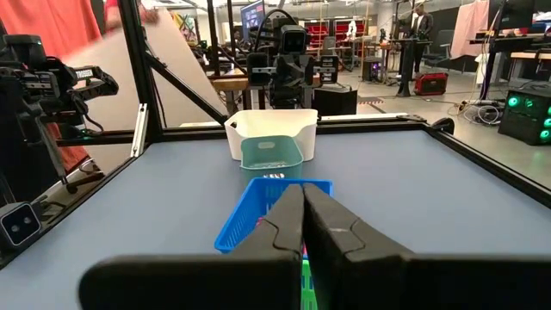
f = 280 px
> camera to the spot at (58, 30) distance pls
Answer in a sentence.
I'd estimate 2460 mm.
> What's the distance to the spot at (146, 88) from the camera position? Tell me briefly.
Somewhere near 711 mm.
> Using depth, how far is the spot at (48, 227) from the spot at (418, 59)? Tell me briefly.
About 5321 mm.
> Quick one: how much further out is the spot at (316, 155) than the spot at (48, 227)? Tell me briefly.
206 mm farther.
> I'd like the distance from the camera to the spot at (449, 212). Answer in a sentence.
Its depth is about 389 mm.
> Roughly how far is the spot at (146, 88) from the spot at (58, 30) in the actual scene? Tell me briefly.
Around 2541 mm, point to point.
